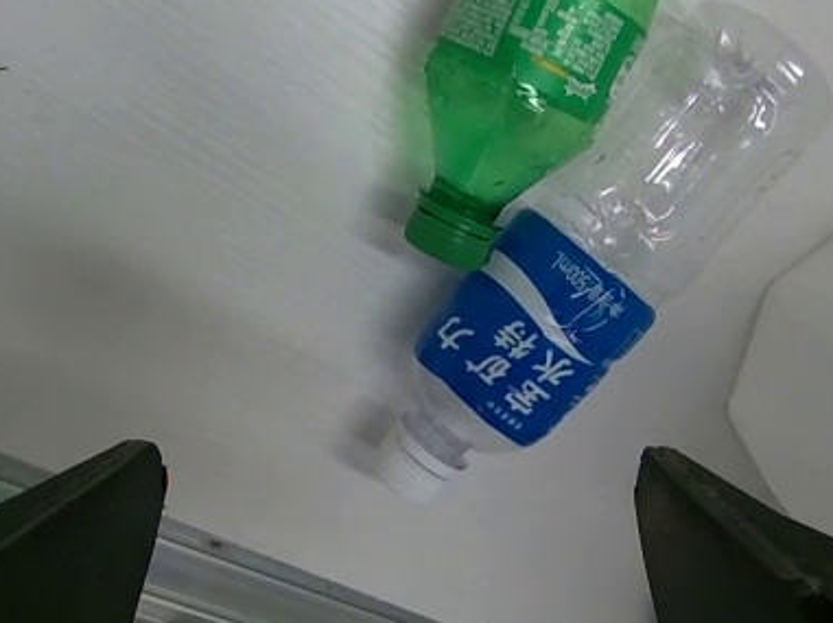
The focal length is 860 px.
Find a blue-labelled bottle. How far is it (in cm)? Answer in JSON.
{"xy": [720, 108], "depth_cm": 28.8}
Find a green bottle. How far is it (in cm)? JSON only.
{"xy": [556, 3], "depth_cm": 25.4}
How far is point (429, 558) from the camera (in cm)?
40.0
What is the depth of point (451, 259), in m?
0.297
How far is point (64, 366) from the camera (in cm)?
32.2
